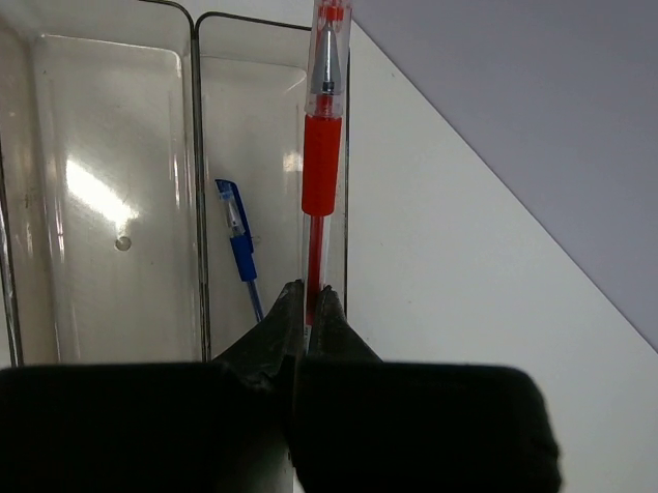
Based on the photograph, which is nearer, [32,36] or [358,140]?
[32,36]

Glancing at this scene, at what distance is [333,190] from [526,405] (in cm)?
9.8

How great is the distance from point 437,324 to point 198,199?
8.35 inches

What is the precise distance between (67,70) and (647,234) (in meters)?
0.40

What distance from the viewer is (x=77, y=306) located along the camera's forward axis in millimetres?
231

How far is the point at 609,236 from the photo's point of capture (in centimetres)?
32.5

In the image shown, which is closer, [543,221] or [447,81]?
[447,81]

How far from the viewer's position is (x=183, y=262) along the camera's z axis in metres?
0.25

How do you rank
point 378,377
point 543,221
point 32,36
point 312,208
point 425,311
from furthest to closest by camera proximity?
1. point 543,221
2. point 425,311
3. point 32,36
4. point 312,208
5. point 378,377

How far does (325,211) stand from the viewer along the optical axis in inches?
4.99

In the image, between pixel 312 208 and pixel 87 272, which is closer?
pixel 312 208

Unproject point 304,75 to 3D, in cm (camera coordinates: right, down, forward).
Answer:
(-1.6, -11.2, 26.6)

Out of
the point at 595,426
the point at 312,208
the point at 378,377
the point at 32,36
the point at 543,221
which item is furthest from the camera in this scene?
the point at 595,426

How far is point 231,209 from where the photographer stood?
0.25 meters

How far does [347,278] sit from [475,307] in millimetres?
125

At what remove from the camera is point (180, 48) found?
22.8cm

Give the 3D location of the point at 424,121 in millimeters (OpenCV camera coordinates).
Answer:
(72, -94, 305)

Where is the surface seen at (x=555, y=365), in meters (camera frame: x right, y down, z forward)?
(0.223, 0.117, 0.395)

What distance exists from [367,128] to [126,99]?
0.15 m

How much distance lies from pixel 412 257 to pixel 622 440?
36.8 centimetres

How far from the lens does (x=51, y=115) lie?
0.22 m

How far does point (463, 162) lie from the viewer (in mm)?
323

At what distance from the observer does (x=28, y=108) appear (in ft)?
0.69
